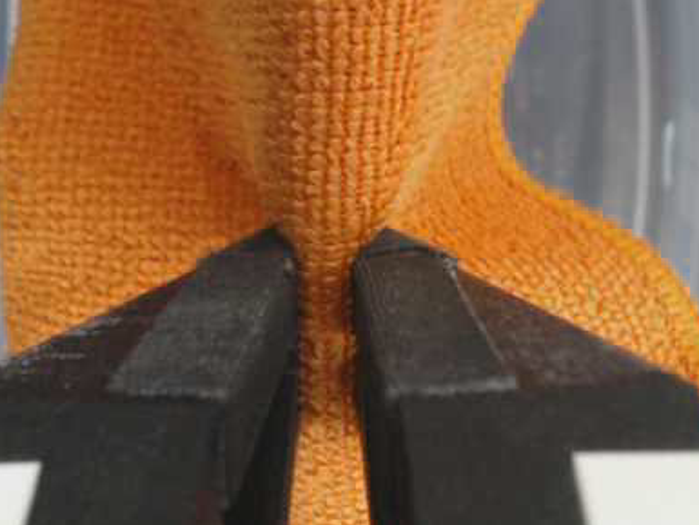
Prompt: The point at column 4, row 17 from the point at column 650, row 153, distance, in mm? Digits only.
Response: 176

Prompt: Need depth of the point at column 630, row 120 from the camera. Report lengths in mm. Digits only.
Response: 314

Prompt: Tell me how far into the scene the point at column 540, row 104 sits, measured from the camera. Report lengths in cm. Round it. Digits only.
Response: 31

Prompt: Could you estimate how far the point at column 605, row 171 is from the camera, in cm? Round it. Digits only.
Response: 32

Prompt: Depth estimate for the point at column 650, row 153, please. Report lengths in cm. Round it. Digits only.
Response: 31

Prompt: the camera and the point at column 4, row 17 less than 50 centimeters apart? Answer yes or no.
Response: yes

